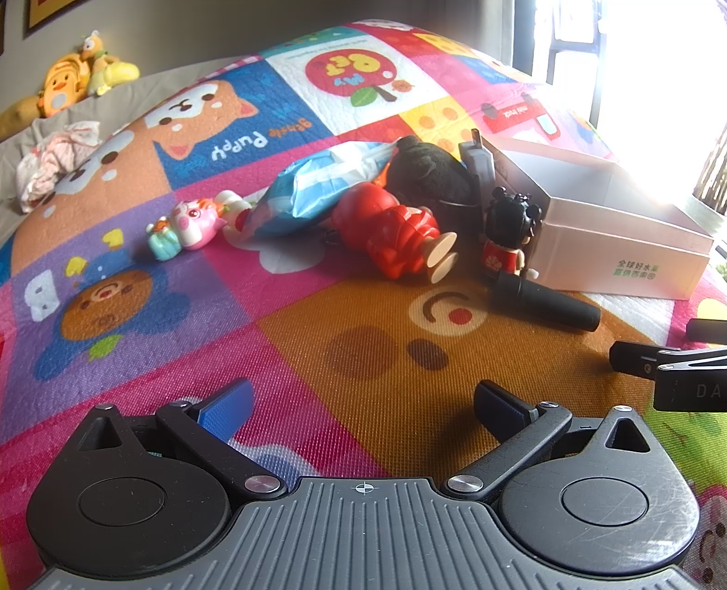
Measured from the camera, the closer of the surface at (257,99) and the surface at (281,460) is the surface at (281,460).
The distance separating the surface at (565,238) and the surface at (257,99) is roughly 38.0 centimeters.
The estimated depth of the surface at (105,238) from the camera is 24.4 centimeters.
